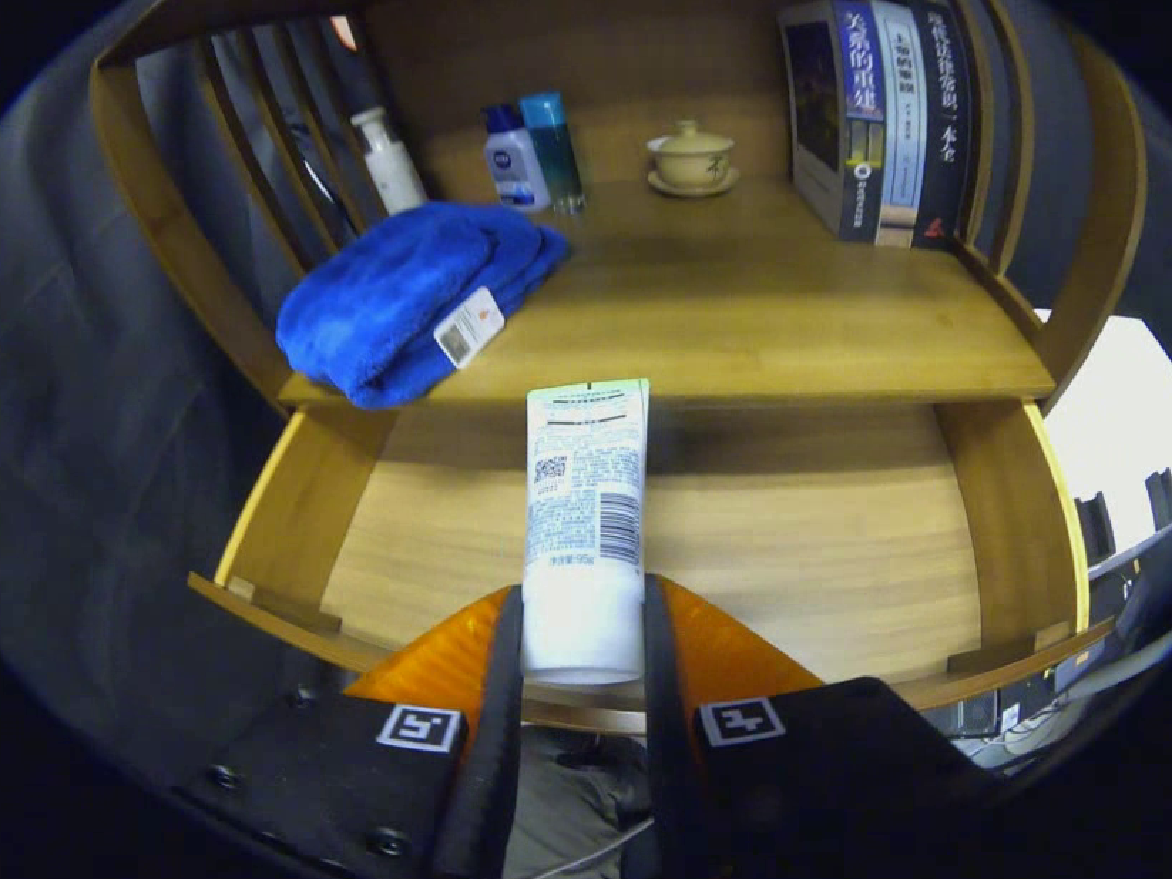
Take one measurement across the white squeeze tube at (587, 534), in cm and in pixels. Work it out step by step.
Physical size ≈ 3.7 cm
Opposite edges: (526, 533), (643, 535)
Apparent size = √((643 - 526)² + (535 - 533)²) = 117 px
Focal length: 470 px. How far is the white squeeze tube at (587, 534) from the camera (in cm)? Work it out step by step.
Depth = focal length · physical size / apparent size = 470 · 3.7 / 117 = 14.9 cm
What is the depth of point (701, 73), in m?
0.36
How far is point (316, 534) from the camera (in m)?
0.34
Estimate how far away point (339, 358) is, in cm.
24.2
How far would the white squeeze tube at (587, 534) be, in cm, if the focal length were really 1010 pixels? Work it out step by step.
Depth = focal length · physical size / apparent size = 1010 · 3.7 / 117 = 31.9 cm
